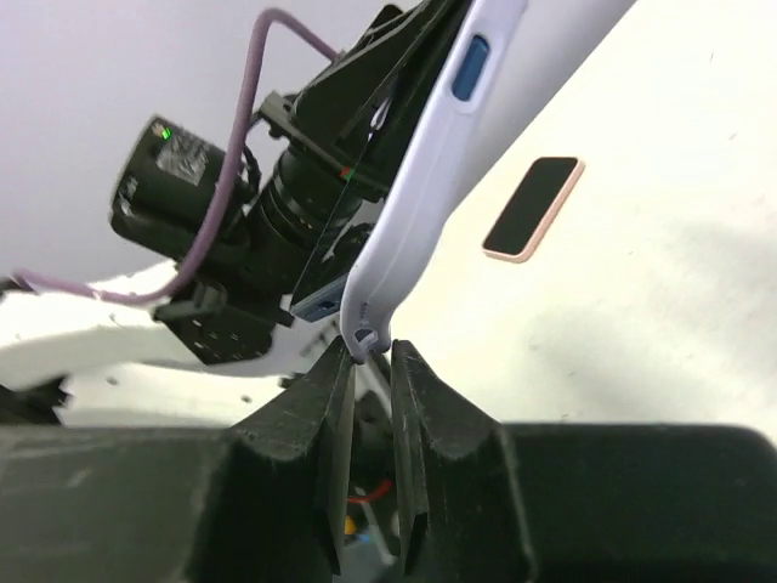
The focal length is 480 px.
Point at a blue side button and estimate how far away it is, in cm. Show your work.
Pixel: (476, 57)
Edges: (458, 98), (483, 38)
Size in pixels = √((483 - 458)² + (98 - 38)²) = 65 px
Actual size ≈ 1.5 cm
Distance = focal length · actual size / size in pixels = 480 · 1.5 / 65 = 11.1 cm
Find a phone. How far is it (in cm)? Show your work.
Pixel: (538, 199)
Edges: (501, 259), (563, 156)
Size in pixels = √((563 - 501)² + (259 - 156)²) = 120 px
Actual size ≈ 15.3 cm
Distance = focal length · actual size / size in pixels = 480 · 15.3 / 120 = 61.2 cm
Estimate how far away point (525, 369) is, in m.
0.477
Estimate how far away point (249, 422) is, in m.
0.083
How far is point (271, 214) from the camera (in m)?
0.253
